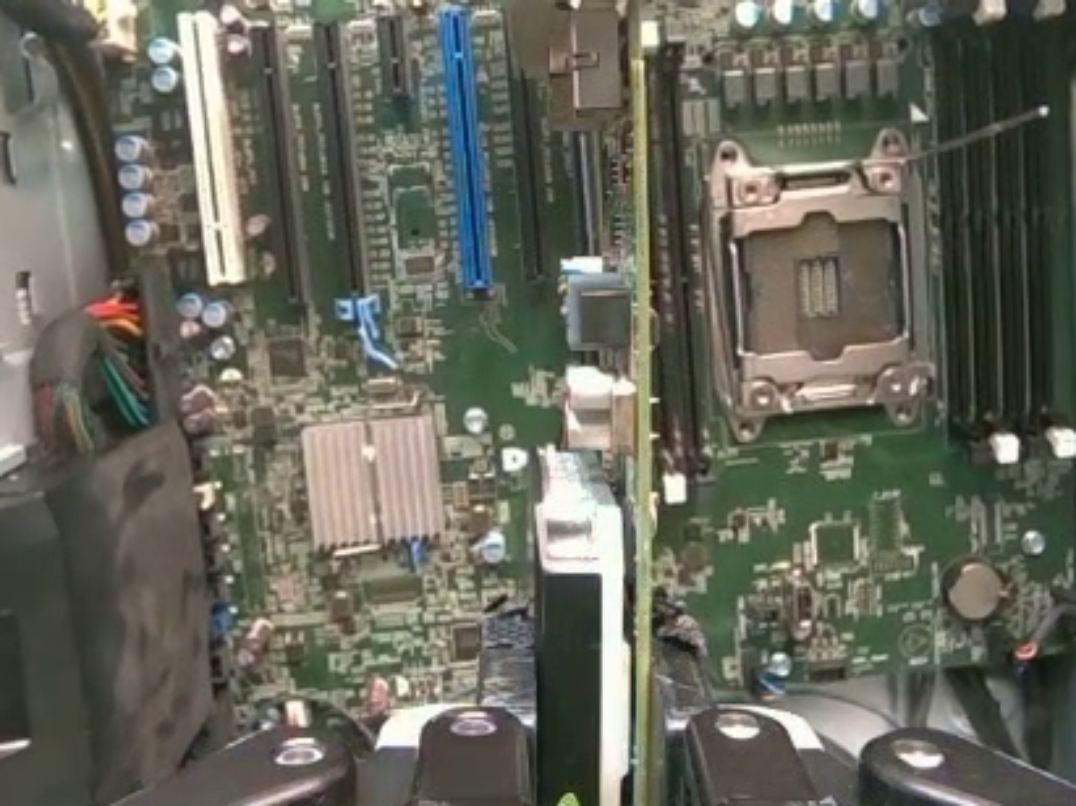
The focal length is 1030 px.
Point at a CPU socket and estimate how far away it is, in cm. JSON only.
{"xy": [815, 291], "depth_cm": 35.1}
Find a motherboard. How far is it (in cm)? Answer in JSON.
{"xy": [391, 247], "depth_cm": 34.5}
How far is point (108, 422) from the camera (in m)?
0.299
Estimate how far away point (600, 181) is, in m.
0.342
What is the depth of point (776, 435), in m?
0.358
